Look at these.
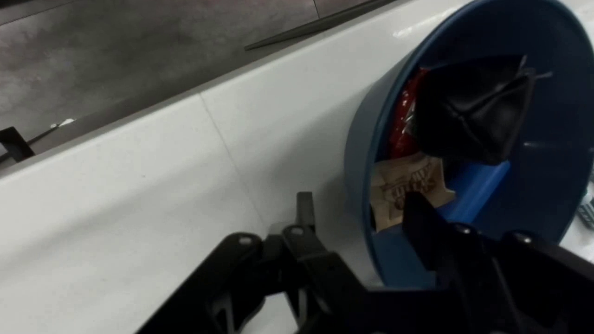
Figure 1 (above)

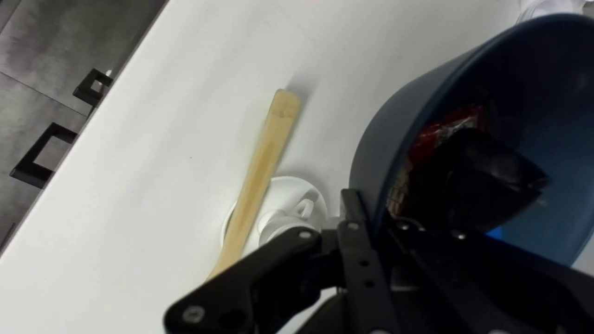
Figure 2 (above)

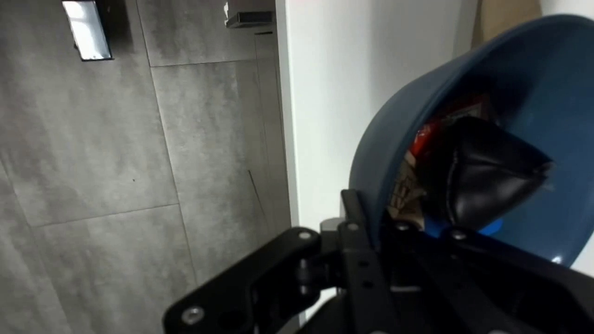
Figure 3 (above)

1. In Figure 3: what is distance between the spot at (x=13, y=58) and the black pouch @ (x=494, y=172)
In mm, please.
Best guess: 1239 mm.
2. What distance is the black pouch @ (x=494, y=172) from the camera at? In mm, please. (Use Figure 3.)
About 164 mm from the camera.
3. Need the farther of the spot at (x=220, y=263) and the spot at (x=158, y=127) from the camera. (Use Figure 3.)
The spot at (x=220, y=263) is farther.
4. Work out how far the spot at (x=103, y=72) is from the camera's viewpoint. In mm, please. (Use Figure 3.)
Close to 1019 mm.
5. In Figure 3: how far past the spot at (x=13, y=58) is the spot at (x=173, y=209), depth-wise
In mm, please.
About 254 mm.
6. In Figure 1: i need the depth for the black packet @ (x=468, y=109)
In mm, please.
The black packet @ (x=468, y=109) sits about 168 mm away.
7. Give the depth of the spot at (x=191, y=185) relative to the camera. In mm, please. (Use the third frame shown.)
1197 mm from the camera.
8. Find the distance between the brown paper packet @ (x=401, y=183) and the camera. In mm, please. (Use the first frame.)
It's 213 mm away.
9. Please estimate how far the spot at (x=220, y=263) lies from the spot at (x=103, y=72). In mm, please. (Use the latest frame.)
Best guess: 776 mm.
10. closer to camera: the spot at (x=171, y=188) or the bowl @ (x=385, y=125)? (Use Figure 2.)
the bowl @ (x=385, y=125)
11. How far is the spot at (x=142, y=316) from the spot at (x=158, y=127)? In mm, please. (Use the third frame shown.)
Somewhere around 751 mm.
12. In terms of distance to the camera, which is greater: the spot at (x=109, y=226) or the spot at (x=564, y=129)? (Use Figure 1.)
the spot at (x=564, y=129)
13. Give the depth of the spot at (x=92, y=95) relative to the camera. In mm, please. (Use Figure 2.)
It's about 454 mm away.
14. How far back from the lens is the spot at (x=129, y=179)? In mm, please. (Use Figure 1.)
The spot at (x=129, y=179) sits about 164 mm away.
